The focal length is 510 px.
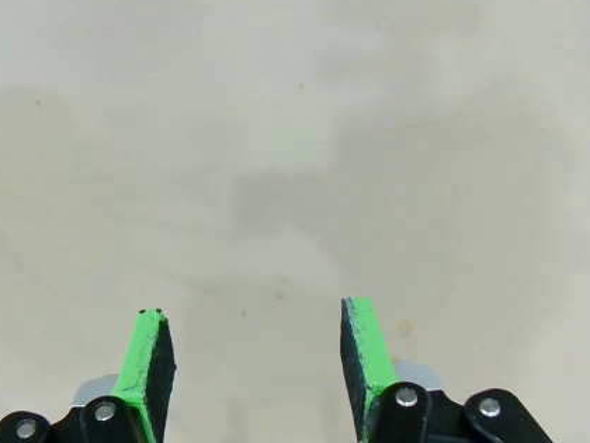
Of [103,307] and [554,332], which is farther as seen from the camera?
[103,307]

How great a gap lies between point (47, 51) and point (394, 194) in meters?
0.23

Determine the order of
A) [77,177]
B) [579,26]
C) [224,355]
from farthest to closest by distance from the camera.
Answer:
[224,355], [77,177], [579,26]

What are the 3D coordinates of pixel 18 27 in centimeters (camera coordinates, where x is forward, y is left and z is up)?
(27.6, 17.4, 12.5)

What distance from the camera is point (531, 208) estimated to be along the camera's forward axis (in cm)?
27.1

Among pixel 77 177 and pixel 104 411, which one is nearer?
pixel 104 411

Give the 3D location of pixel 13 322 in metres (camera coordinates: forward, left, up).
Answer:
(0.336, 0.209, -0.077)

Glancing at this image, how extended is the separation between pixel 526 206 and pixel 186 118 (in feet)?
0.66

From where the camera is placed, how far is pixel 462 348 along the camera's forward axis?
298 millimetres

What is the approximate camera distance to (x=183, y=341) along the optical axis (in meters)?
0.32

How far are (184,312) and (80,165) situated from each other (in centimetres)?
11.4

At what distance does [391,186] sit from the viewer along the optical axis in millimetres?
278

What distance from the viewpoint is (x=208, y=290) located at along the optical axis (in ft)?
1.01

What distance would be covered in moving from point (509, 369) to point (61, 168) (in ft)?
1.03

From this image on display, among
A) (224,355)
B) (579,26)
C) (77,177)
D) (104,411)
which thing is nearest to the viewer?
(104,411)

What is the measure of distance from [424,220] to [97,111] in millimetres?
202

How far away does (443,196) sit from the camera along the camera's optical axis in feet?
0.91

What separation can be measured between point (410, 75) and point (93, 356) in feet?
0.91

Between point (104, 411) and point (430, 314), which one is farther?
point (430, 314)

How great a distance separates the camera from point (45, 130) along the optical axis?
0.29 m

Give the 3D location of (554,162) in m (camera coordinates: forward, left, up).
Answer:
(0.263, -0.147, 0.033)

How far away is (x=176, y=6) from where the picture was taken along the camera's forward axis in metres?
0.26

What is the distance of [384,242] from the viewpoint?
286 mm
